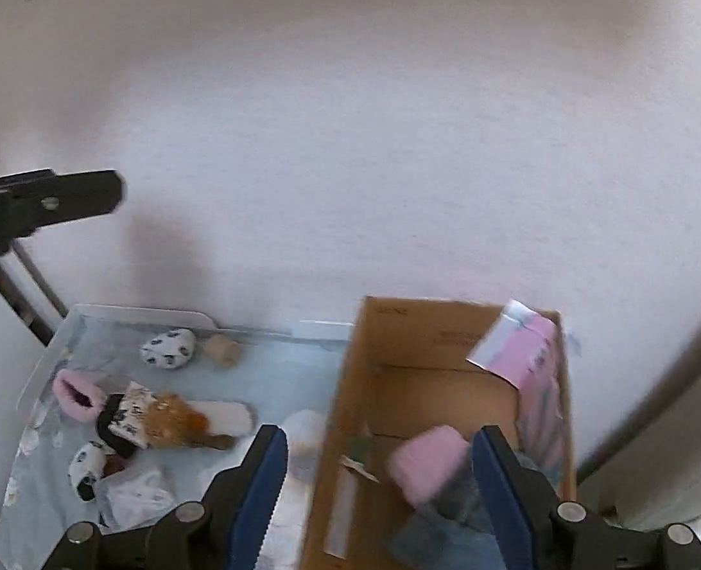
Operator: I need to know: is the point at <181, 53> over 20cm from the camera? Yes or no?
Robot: yes
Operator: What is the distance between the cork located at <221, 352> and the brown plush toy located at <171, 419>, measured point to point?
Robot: 9.8cm
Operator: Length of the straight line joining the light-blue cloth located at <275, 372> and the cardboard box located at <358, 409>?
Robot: 13.6cm
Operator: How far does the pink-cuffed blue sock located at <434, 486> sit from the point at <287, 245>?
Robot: 24.1cm
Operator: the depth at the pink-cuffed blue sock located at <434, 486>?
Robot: 26.9cm
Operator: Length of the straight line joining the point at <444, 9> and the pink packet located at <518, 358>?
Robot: 29.6cm
